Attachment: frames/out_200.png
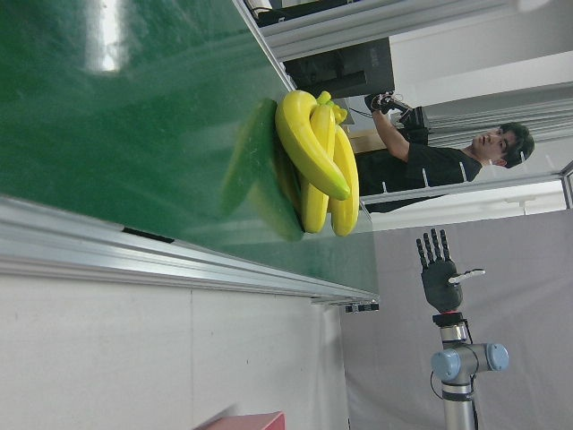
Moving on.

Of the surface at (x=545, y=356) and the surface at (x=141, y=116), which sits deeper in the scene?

the surface at (x=545, y=356)

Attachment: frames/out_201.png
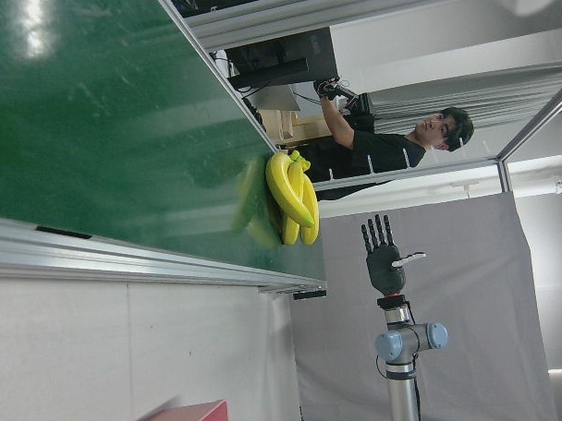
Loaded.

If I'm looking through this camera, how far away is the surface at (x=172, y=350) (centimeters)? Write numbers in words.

seventy-seven centimetres

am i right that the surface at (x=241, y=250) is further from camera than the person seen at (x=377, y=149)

nope

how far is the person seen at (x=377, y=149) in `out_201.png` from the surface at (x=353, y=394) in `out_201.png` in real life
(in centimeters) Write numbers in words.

one hundred four centimetres

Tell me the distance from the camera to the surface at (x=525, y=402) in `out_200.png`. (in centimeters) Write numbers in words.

one hundred forty-six centimetres

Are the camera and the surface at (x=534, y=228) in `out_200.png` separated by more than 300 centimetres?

nope

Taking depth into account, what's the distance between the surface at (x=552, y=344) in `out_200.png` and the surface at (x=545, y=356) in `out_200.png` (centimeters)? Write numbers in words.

five centimetres

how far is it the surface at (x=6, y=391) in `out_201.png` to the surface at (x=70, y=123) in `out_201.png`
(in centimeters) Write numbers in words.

thirty-three centimetres

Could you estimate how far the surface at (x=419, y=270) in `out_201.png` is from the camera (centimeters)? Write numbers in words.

one hundred sixty-nine centimetres

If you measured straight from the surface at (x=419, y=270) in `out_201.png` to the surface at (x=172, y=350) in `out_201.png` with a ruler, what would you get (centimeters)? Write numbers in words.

one hundred eighteen centimetres

